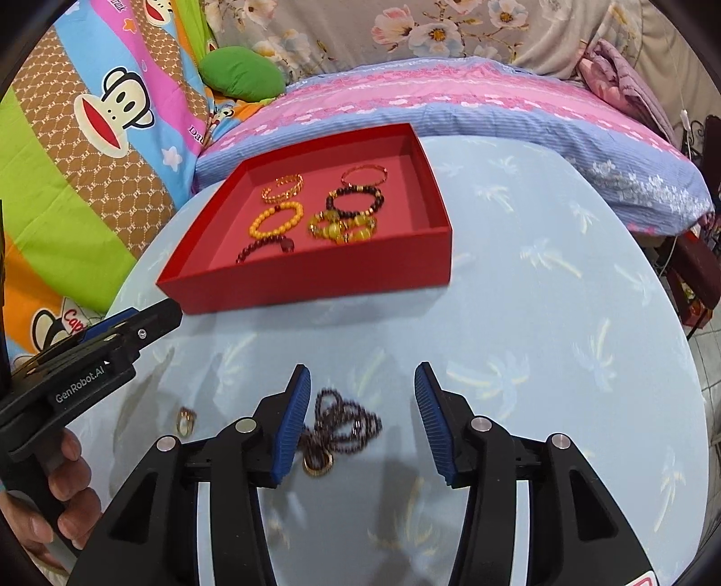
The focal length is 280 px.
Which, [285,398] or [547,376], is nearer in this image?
[285,398]

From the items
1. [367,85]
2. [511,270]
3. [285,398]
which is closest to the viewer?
[285,398]

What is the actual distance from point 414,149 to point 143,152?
482 mm

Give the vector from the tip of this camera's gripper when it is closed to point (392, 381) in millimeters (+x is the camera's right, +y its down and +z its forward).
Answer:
(17, 10, 31)

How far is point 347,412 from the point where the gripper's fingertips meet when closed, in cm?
3.8

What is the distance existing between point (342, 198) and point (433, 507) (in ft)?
0.951

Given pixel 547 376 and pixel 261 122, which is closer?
pixel 547 376

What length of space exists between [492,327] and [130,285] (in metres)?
0.453

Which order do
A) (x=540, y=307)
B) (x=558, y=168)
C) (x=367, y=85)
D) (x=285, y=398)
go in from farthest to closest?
(x=367, y=85)
(x=558, y=168)
(x=540, y=307)
(x=285, y=398)

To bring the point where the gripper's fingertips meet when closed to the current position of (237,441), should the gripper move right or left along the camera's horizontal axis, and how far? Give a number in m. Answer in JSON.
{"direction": "left", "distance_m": 0.036}

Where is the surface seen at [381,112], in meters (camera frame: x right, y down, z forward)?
(0.033, -0.330, 0.400)

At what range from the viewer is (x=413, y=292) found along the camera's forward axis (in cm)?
19.5

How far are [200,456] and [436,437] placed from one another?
0.241 ft

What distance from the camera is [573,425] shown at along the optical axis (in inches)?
4.48

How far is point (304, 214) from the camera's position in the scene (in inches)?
11.37

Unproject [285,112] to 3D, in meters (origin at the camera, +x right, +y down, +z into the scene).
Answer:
(-0.188, -0.469, 0.552)

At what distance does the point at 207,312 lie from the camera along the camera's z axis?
22.7 centimetres

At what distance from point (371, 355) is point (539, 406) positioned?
4.28 inches

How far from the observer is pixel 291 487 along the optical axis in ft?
0.430

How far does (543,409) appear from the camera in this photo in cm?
12.6

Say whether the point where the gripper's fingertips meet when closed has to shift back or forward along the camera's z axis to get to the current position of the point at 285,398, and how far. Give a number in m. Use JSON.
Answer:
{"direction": "back", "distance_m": 0.039}

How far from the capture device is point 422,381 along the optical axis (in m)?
0.110

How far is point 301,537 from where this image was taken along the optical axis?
11.1 cm

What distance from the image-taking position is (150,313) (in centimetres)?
12.3

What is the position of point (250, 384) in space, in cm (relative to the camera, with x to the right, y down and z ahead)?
(-7.8, 5.6, 17.8)

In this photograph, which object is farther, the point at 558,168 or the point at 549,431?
the point at 558,168

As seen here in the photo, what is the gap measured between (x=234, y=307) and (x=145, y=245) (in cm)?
33.0
